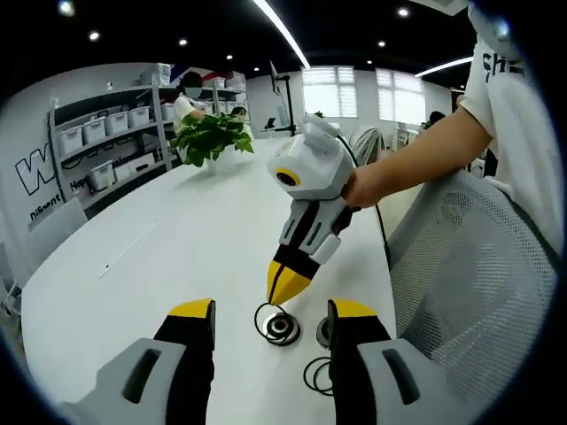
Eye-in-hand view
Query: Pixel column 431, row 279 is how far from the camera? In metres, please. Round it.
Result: 0.18 metres, roughly.
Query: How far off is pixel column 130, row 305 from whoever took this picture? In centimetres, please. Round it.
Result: It's about 22 centimetres away.
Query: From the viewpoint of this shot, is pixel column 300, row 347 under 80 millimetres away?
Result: no
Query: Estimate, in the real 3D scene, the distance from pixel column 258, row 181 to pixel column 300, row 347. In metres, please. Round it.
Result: That's roughly 0.58 metres.
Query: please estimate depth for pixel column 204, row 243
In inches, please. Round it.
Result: 15 inches.
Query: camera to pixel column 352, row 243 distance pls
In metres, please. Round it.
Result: Looks like 0.33 metres.
